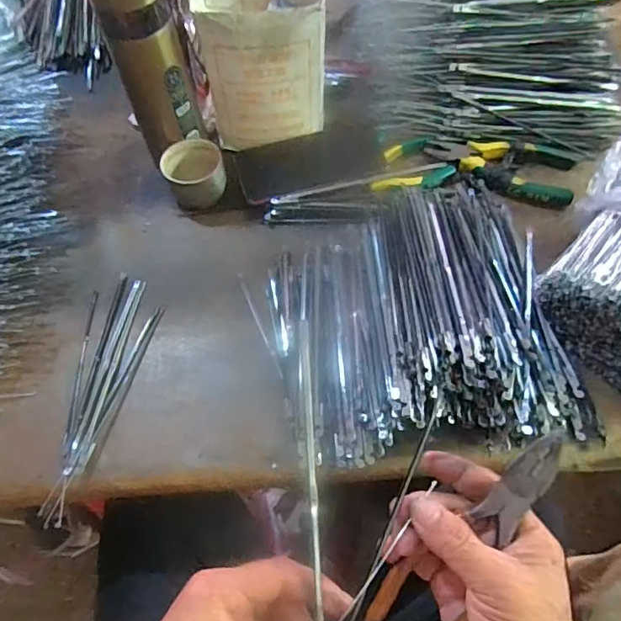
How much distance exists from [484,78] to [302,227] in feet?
0.847

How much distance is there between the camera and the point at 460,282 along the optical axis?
1.418ft

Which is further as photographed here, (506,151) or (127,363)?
(506,151)

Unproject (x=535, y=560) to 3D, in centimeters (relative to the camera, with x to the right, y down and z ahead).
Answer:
(11.8, 13.2, 26.9)

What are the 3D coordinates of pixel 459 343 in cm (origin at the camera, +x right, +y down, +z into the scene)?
(11.3, 2.6, 39.4)

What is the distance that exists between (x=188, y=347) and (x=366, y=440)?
7.45 inches

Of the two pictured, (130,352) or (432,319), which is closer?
(432,319)

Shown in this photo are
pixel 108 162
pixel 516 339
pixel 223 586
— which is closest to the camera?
pixel 223 586

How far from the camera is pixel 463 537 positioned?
0.271 metres

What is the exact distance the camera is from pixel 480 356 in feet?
1.264

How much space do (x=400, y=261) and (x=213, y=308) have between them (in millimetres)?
185

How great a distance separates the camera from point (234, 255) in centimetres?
52.8

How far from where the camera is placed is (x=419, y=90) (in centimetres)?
56.9

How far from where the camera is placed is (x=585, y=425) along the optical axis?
17.01 inches

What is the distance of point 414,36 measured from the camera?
0.567 meters

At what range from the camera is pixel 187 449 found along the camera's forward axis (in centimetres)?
44.0

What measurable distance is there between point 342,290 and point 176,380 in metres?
0.173

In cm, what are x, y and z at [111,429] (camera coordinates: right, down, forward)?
(-17.6, 10.5, 44.5)

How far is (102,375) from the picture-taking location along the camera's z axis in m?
0.466

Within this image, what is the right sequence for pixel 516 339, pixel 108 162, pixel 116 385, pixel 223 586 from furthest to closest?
pixel 108 162, pixel 116 385, pixel 516 339, pixel 223 586

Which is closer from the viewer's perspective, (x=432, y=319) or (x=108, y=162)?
(x=432, y=319)

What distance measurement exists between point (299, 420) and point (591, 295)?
0.250m

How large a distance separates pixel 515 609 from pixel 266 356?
0.277 metres
